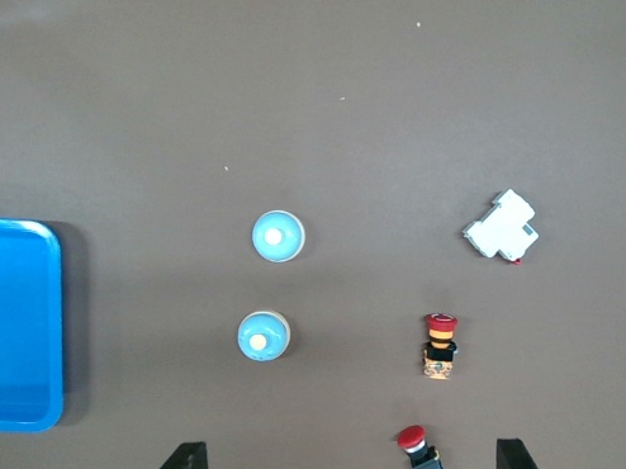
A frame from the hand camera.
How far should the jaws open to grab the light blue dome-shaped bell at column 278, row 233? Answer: 6.0 cm.
